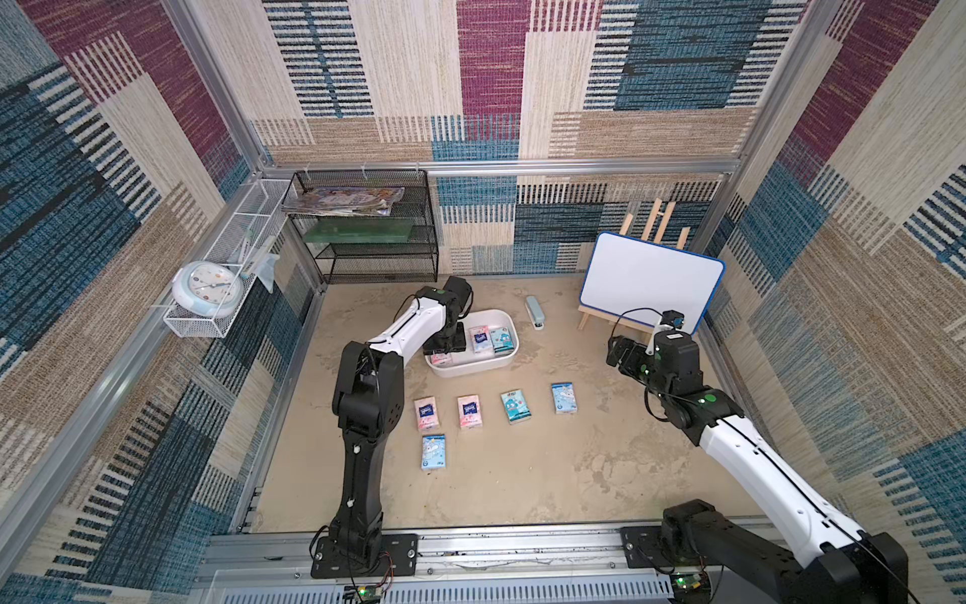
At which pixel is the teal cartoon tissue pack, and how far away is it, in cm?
(514, 403), 92.5 cm
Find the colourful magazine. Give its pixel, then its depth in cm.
(310, 204), 84.4 cm
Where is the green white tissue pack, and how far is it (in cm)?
(501, 338), 104.1 cm
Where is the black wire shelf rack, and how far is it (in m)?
(336, 262), 1.157 m
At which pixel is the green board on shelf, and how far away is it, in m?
(325, 230), 1.002 m
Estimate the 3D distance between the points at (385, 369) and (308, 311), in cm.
78.3
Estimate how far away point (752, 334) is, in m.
0.962
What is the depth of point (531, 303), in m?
1.112
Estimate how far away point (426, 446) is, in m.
0.861
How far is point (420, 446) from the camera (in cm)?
86.8
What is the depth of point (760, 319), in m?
0.933
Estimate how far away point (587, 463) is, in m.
0.864
